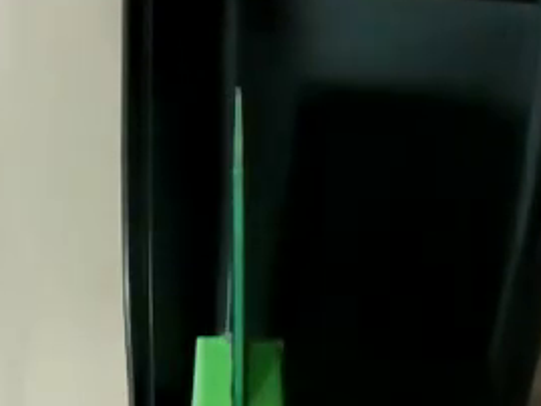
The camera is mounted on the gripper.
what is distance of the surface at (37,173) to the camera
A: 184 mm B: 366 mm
B
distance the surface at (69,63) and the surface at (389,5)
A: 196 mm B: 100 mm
A
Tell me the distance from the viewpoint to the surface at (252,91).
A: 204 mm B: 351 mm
A
